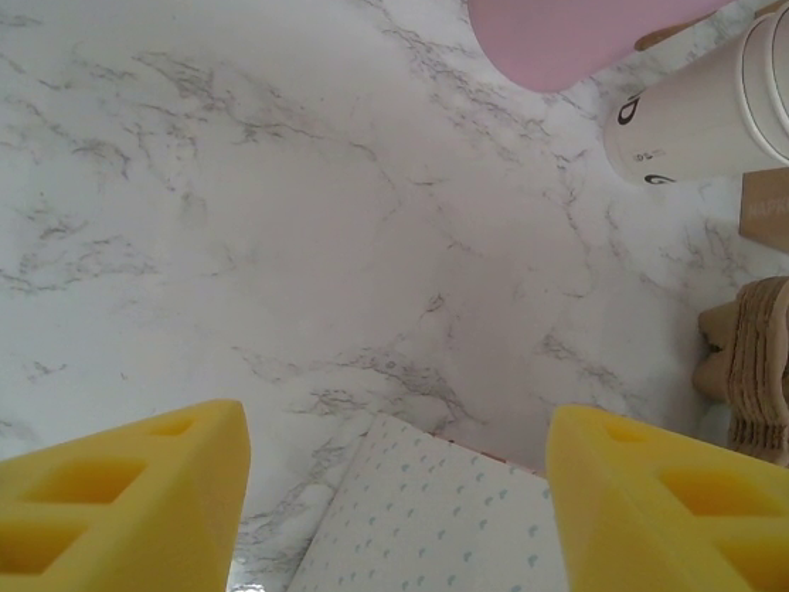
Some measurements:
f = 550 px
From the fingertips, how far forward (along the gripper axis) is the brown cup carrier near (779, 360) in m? Roughly 0.20 m.
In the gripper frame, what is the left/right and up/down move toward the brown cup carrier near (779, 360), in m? 0.23 m right; 0.14 m down.
